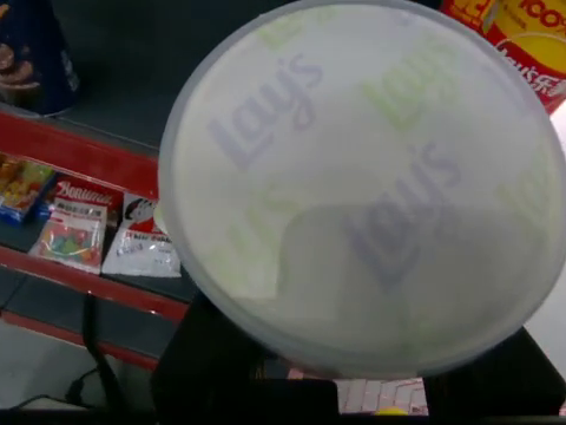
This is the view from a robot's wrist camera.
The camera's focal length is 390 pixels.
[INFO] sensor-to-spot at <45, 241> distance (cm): 68.3
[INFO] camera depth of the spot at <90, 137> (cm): 31.9
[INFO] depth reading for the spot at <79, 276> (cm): 67.9
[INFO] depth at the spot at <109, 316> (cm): 100.9
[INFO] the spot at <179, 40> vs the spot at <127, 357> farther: spot at <127, 357>
